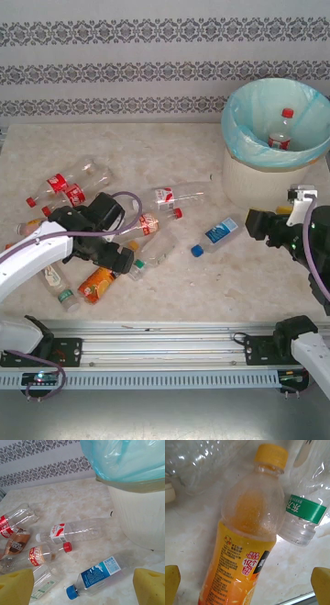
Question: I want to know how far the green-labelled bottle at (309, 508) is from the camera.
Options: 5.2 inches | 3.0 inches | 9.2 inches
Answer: 5.2 inches

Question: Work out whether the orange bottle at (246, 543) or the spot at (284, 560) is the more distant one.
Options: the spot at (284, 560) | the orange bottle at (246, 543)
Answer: the spot at (284, 560)

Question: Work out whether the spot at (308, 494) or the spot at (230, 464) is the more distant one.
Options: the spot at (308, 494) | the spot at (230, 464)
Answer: the spot at (230, 464)

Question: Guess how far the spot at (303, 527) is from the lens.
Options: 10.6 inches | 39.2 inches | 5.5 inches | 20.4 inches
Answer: 5.5 inches

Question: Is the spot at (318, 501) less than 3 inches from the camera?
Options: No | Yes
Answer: No

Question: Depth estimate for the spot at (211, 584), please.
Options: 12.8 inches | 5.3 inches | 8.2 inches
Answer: 5.3 inches

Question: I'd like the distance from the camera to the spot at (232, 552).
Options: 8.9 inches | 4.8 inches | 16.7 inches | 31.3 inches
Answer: 4.8 inches

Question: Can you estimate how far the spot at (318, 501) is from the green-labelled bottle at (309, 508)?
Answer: 0.5 inches.

